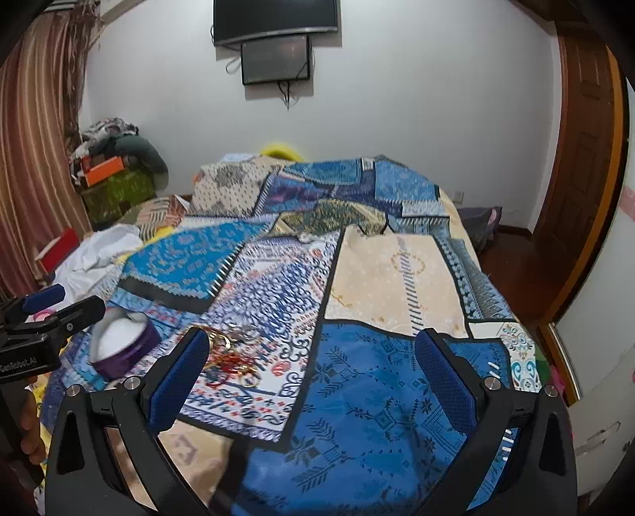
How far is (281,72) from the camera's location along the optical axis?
106.2 centimetres

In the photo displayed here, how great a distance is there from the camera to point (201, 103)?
4.061ft

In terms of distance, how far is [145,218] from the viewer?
3.168ft

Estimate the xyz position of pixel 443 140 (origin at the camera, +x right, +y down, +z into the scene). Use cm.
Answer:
(85.4, -78.1, 125.4)

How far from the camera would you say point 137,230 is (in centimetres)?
89.5

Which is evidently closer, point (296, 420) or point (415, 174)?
point (296, 420)

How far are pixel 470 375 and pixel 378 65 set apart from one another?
5.105 feet

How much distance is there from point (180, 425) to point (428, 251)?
392 mm

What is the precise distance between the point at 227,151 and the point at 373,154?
95.2 cm

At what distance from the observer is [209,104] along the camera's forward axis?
1.247 metres

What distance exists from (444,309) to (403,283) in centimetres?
6.8

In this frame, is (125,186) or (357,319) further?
(125,186)

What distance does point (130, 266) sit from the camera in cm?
36.3

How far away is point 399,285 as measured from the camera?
0.990ft

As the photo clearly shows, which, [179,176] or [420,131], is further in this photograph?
[179,176]

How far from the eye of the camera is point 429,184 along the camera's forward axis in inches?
26.61

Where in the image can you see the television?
[275,17]

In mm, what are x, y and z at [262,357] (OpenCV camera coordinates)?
(-41, 84, 202)
